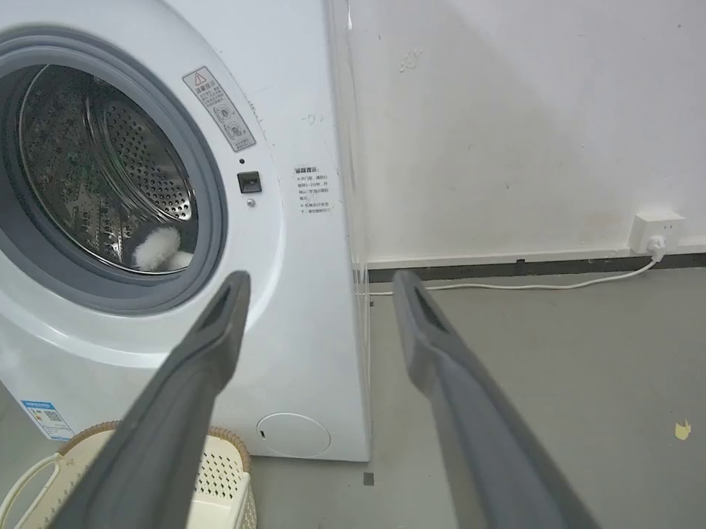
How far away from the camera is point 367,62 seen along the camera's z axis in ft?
2.74

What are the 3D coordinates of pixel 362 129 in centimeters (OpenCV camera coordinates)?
(1.9, -32.1, 89.2)

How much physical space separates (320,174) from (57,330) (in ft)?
1.66

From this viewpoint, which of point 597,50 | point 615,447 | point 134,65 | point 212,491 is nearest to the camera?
point 134,65

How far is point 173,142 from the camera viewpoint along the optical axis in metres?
0.39

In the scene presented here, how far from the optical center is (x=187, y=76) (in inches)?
14.42

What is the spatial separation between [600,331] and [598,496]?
15.65 inches

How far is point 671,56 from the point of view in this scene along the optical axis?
0.81m

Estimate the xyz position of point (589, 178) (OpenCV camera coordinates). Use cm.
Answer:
(55.3, -20.0, 92.2)

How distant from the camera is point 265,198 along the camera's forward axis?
419 millimetres

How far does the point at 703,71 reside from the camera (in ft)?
2.71

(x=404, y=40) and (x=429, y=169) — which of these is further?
(x=429, y=169)

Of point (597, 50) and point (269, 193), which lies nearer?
point (269, 193)

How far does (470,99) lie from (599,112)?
281 millimetres

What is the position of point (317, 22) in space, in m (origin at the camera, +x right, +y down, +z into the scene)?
(-0.032, -0.211, 0.327)

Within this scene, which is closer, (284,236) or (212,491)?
(284,236)

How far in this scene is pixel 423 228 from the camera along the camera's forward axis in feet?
3.25

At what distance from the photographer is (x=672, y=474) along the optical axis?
0.58m

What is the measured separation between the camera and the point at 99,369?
53.1 centimetres

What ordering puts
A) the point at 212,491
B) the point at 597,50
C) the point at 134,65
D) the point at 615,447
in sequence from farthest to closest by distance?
the point at 597,50 > the point at 615,447 > the point at 212,491 > the point at 134,65

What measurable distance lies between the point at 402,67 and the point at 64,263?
30.43 inches

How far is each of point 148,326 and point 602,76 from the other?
1018 mm

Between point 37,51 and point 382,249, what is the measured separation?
805 millimetres
